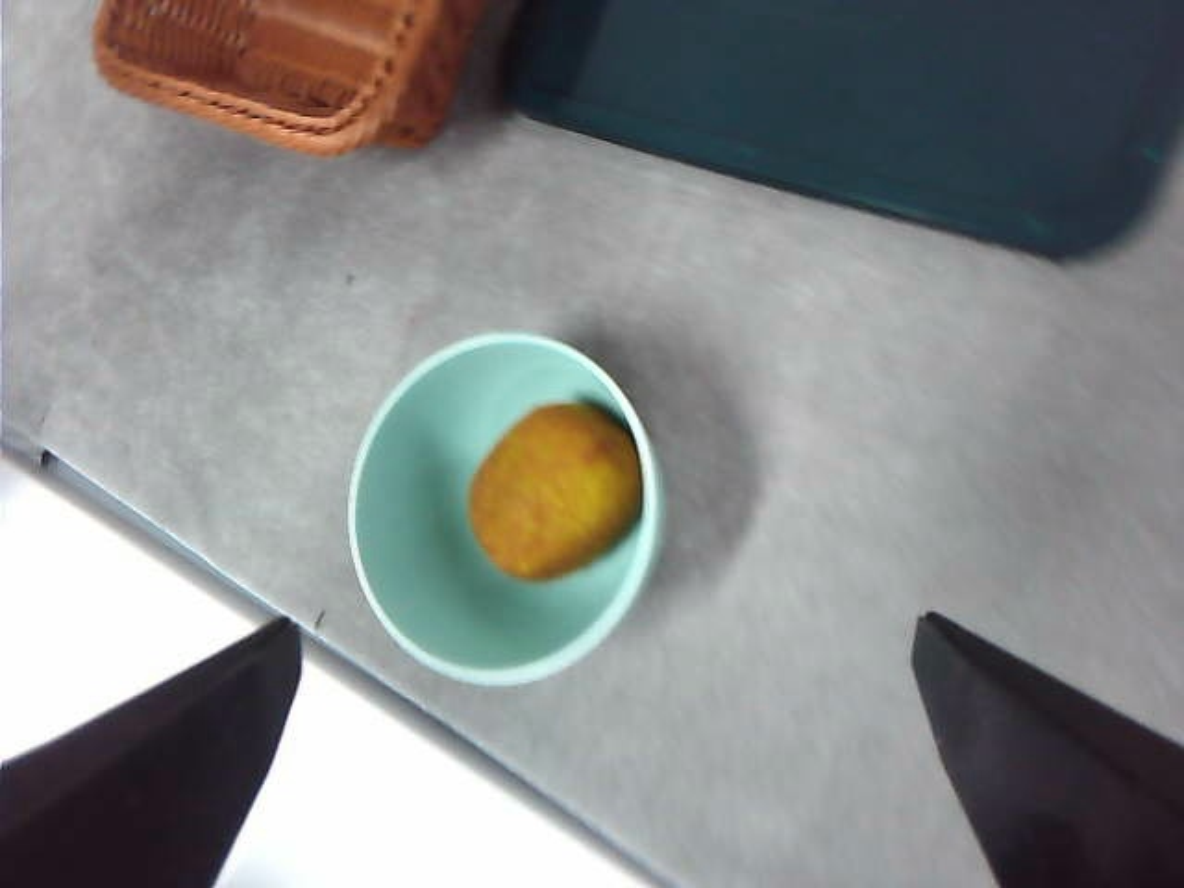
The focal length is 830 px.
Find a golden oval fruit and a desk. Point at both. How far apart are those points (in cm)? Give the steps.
Golden oval fruit: at (554, 491), depth: about 29.1 cm
Desk: at (835, 554), depth: about 29.8 cm
Gap across the image: about 10.3 cm
Depth gap = 29.8 - 29.1 = 0.7 cm
Straight-line distance = sqrt(gap across the image^2 + depth gap^2) = sqrt(10.3^2 + 0.7^2) = 10.3 cm
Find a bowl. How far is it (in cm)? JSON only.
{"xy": [398, 554], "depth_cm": 31.7}
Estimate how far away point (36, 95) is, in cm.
51.6
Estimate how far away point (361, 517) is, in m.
0.31
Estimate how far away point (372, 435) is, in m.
0.31
